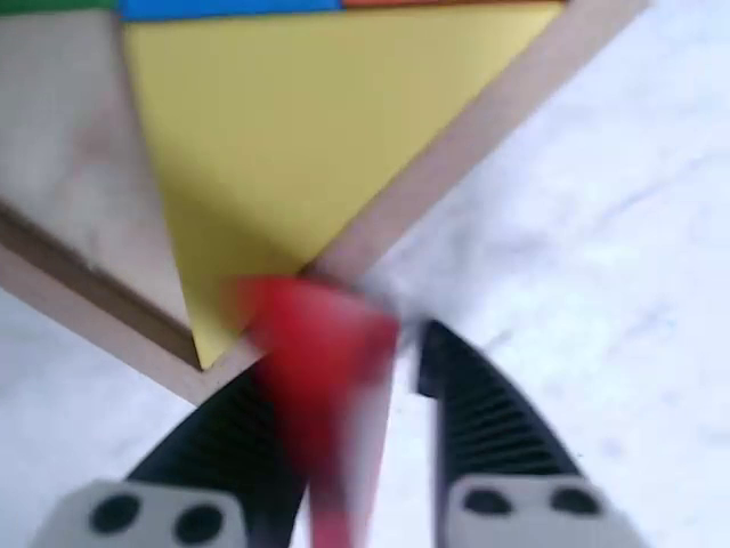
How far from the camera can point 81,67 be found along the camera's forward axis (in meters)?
0.107

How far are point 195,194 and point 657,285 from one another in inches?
4.43

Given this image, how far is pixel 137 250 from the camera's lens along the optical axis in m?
0.126

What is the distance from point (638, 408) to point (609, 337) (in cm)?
2.7

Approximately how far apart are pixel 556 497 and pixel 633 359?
0.243ft

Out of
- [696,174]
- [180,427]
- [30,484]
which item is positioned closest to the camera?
[180,427]

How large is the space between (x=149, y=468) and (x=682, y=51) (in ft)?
0.421

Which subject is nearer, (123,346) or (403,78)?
(403,78)

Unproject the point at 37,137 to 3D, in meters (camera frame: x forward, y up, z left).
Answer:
(0.114, 0.028, 0.070)

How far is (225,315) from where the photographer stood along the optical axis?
0.431ft

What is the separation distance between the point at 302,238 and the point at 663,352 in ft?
0.323

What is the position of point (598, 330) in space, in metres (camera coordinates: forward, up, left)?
(0.133, -0.017, -0.061)

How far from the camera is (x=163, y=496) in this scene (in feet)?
0.248

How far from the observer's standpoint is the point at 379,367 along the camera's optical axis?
0.399 feet

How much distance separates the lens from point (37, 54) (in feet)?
0.348

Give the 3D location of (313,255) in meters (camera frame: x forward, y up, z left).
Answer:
(0.124, 0.003, 0.011)

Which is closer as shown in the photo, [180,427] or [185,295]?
[180,427]

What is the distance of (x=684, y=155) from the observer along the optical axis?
0.377 ft

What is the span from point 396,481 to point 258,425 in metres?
0.079

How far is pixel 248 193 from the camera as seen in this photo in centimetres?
11.6

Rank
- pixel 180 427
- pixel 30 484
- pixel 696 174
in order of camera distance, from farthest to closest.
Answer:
1. pixel 30 484
2. pixel 696 174
3. pixel 180 427

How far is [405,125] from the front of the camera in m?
0.110
